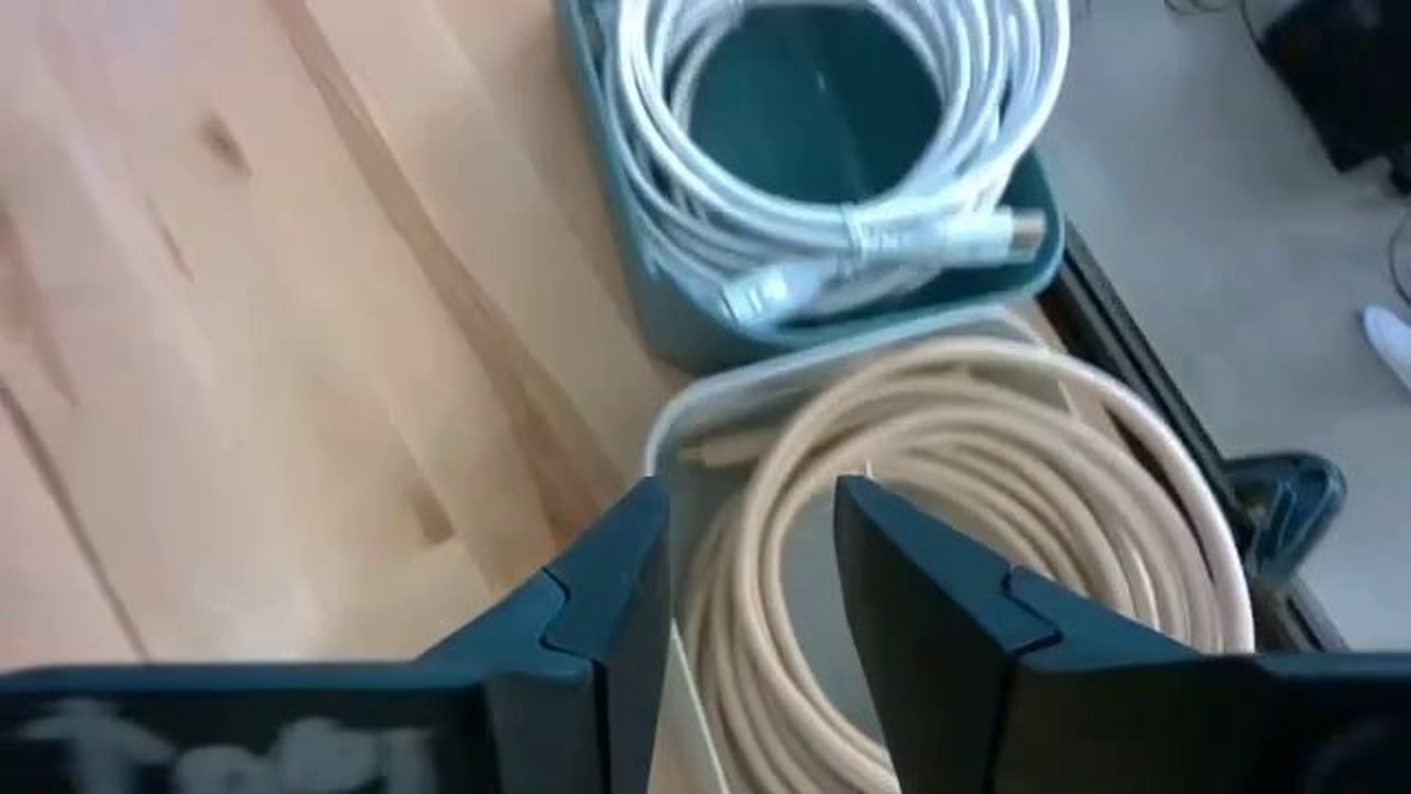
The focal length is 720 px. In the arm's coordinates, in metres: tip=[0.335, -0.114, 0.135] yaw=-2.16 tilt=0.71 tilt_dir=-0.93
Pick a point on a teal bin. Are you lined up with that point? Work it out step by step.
Teal bin: at (816, 100)
Spot straight below the gripper: (615, 574)
Gap right in the image ≈ 0.078 m
Gap up in the image ≈ 0.199 m
Image right, in the arm's axes = (cos(yaw), sin(yaw)) = (cos(-2.16), sin(-2.16)) = (-0.556, -0.831)
Image up, in the arm's axes = (-sin(yaw), cos(yaw)) = (0.831, -0.556)
Move = gap right · image right + gap up · image up = 0.078 · (-0.556, -0.831) + 0.199 · (0.831, -0.556) = (0.122, -0.175) m
Goal = tip + move = (0.335, -0.114) + (0.122, -0.175) = (0.457, -0.289) m
Distance to move = √(0.122² + (-0.175)²) = 0.213 m
Lined up (within 0.02 m)? 0.213 ≥ 0.02, so no
